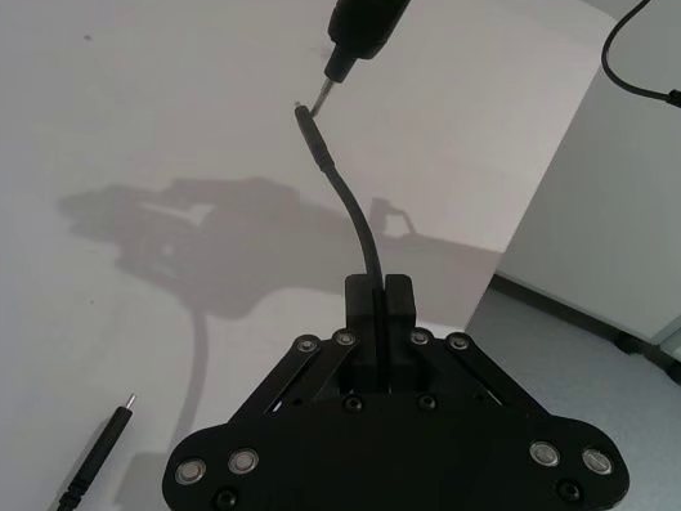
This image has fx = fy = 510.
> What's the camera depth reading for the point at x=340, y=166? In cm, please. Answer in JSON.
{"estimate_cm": 36}
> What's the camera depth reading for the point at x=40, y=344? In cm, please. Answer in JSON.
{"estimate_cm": 25}
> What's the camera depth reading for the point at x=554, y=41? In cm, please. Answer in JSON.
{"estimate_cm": 60}
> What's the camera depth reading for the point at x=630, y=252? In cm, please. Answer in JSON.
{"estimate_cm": 106}
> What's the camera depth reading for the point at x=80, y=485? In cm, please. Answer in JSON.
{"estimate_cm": 21}
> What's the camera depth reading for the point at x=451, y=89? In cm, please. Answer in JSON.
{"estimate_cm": 46}
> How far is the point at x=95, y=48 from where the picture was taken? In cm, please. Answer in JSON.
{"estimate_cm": 37}
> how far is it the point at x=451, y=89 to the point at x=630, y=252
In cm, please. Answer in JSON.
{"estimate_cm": 80}
